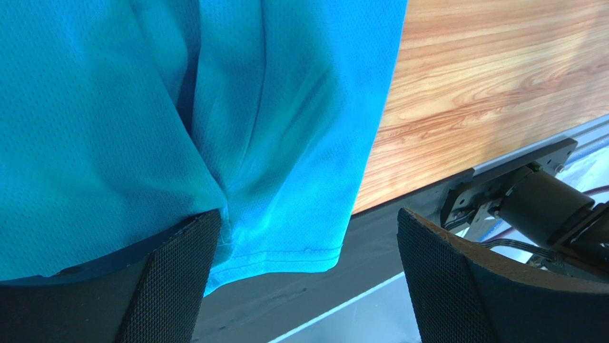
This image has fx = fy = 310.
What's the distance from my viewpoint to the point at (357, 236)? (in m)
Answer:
0.239 m
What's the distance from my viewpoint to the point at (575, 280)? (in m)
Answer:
0.068 m
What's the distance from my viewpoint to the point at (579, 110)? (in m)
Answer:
0.321 m
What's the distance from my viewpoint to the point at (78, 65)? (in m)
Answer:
0.092 m
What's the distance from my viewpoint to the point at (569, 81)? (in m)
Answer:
0.269 m
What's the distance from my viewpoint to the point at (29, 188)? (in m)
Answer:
0.101 m
